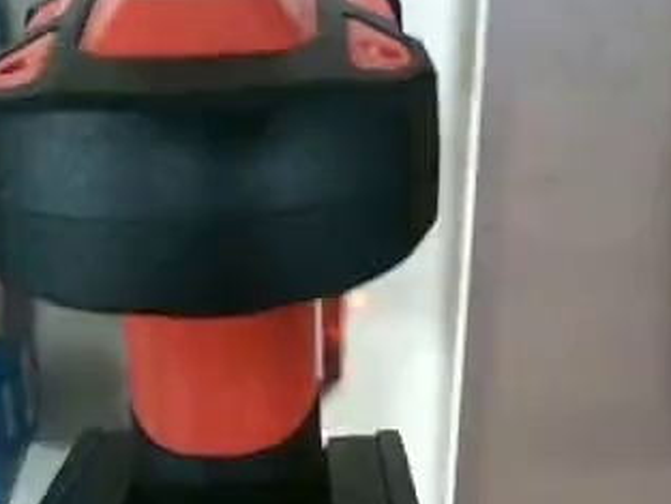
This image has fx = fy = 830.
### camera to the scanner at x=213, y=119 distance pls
3.1 inches.

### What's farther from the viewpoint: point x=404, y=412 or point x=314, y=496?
Point x=404, y=412.

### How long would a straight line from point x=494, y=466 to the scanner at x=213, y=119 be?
11.4 inches.

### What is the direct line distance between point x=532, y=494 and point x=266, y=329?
10.8 inches.

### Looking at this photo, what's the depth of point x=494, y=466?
13.4 inches.

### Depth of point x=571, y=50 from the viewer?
11.0 inches.

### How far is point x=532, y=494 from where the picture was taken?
13.6 inches.

